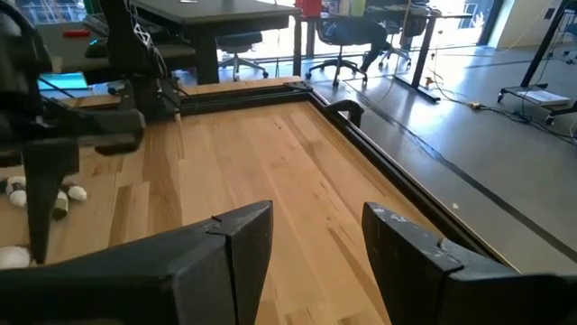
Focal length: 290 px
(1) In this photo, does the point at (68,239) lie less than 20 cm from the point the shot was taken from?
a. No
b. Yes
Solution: a
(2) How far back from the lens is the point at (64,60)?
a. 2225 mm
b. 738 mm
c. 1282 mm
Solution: b
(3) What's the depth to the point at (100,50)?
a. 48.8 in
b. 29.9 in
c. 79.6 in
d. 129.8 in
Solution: b
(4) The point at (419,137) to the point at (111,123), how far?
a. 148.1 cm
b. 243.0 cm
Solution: b
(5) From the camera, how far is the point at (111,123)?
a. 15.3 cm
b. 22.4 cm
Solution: b
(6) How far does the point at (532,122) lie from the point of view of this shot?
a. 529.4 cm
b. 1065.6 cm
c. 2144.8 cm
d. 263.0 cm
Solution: d
